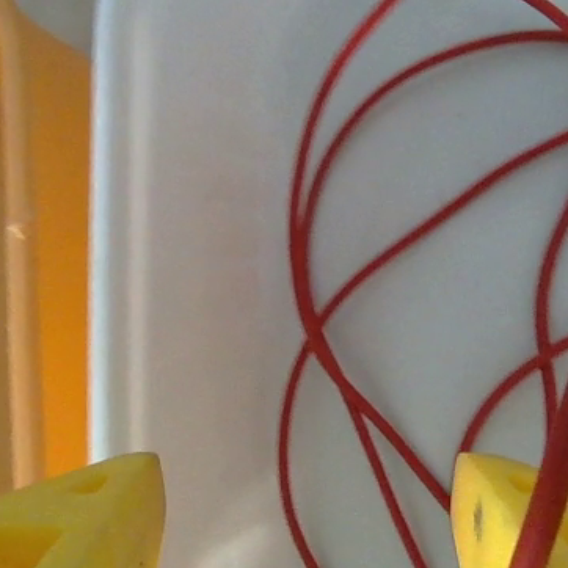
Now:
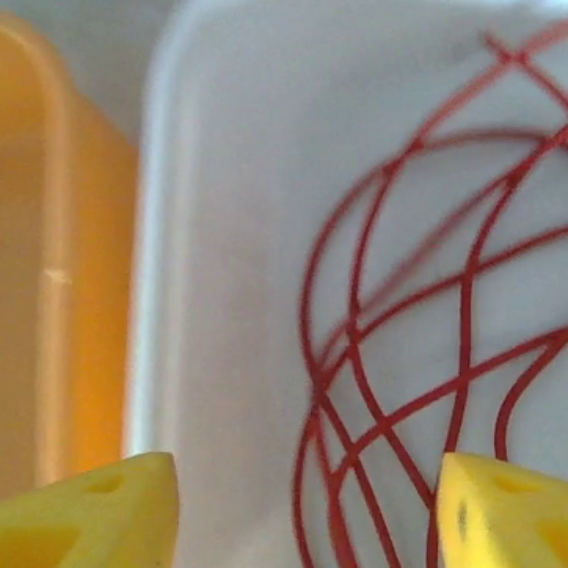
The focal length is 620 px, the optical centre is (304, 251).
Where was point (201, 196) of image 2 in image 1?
[162, 137]
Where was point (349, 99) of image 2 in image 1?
[335, 18]
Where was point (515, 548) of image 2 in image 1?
on the gripper
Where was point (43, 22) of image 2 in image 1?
out of view
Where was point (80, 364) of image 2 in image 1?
[47, 321]
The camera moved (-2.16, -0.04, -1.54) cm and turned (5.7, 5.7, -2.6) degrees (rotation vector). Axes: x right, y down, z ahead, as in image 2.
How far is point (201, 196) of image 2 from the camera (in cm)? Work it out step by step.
Same point in image 1: (162, 137)
Lens distortion: small
Corrected for the turn = (162, 137) rotated by (-5.7, -5.7, 2.6) degrees = (102, 190)
Parallax in x = 102 - 201 = -99 px
Pixels from centre = 102 - 304 = -202 px
Depth = (focal length · move right - pixels from centre · move ahead) / parallax = (620 · (-2.16) - (-202) · (-1.54)) / (-99) = (-1339.2 - 311.08) / (-99) = -1650.28 / (-99) = 16.7 cm
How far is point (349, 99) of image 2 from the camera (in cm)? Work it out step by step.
Same point in image 1: (335, 18)
Lens distortion: small
Corrected for the turn = (335, 18) rotated by (-5.7, -5.7, 2.6) degrees = (282, 86)
Parallax in x = 282 - 349 = -67 px
Pixels from centre = 282 - 304 = -22 px
Depth = (focal length · move right - pixels from centre · move ahead) / parallax = (620 · (-2.16) - (-22) · (-1.54)) / (-67) = (-1339.2 - 33.88) / (-67) = -1373.08 / (-67) = 20.5 cm
